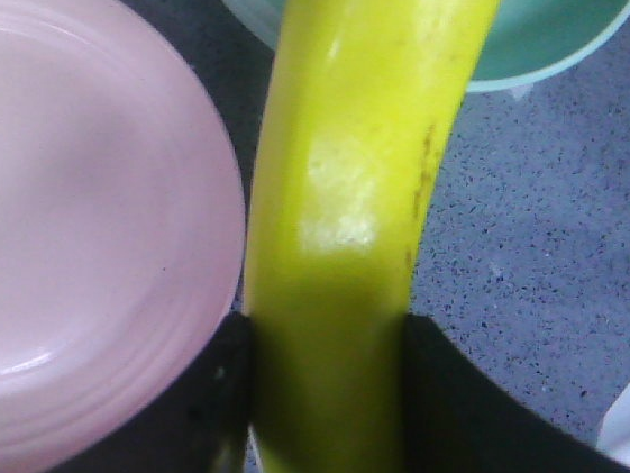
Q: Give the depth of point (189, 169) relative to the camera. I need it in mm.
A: roughly 226 mm
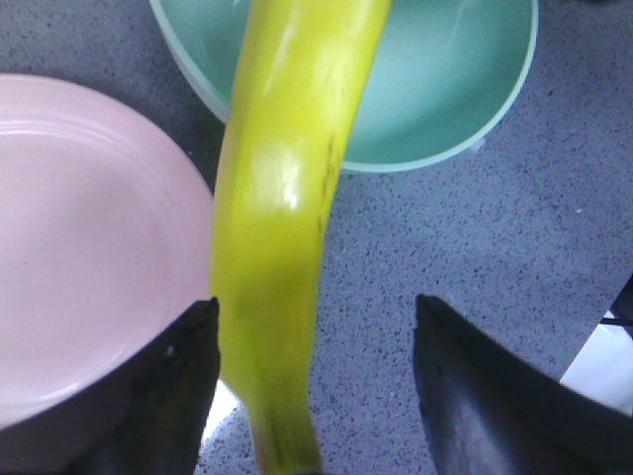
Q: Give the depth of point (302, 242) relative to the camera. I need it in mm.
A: roughly 142 mm
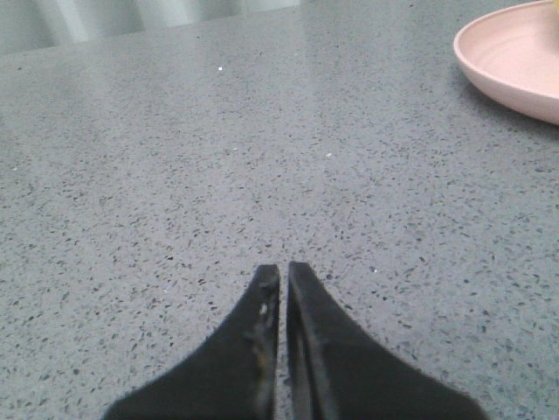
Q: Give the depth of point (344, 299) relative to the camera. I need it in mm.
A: roughly 171 mm
